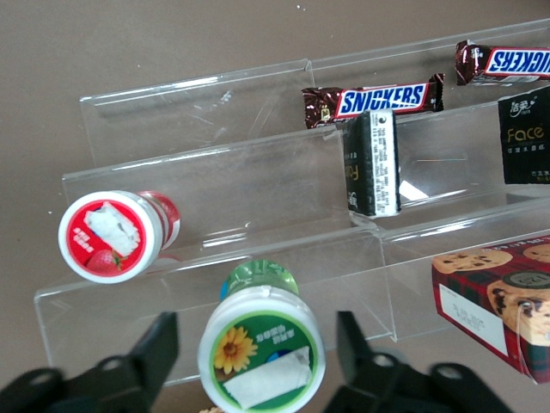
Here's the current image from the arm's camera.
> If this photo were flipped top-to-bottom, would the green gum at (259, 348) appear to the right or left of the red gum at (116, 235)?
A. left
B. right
B. right
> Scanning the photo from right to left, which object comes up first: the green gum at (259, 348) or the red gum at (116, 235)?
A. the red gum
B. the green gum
B. the green gum
